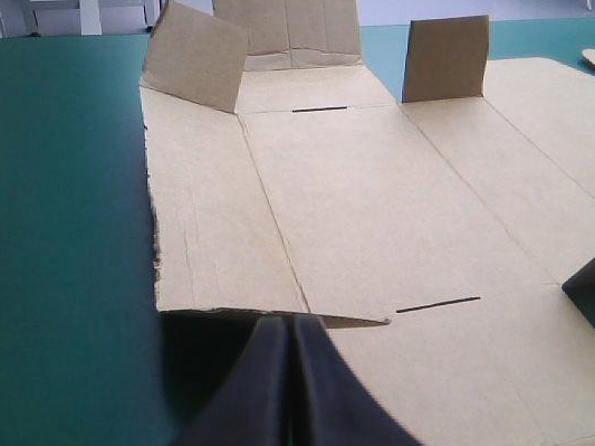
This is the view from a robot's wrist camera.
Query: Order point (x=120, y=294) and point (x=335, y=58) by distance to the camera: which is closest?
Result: Point (x=120, y=294), it seems.
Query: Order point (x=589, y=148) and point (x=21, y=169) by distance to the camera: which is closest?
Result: Point (x=21, y=169), it seems.
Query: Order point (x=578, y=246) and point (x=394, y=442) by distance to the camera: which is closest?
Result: Point (x=394, y=442), it seems.
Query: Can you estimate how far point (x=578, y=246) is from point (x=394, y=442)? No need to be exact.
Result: It's about 424 millimeters.
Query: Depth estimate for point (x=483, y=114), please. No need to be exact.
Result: About 610 millimeters from the camera.
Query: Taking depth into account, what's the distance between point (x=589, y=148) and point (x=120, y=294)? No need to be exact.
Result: Somewhere around 476 millimeters.
